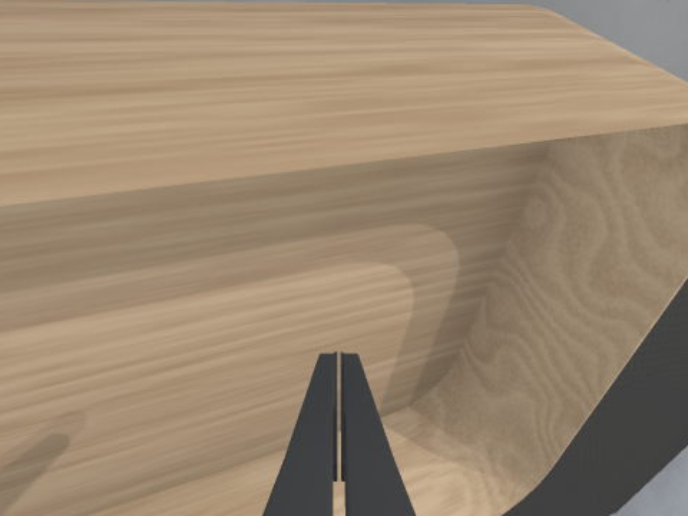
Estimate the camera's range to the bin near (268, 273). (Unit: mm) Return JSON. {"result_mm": 235}
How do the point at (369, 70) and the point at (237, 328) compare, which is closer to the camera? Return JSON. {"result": "point at (369, 70)"}
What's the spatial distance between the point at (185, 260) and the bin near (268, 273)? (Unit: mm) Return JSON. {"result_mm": 36}
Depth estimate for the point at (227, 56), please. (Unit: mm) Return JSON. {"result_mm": 135}
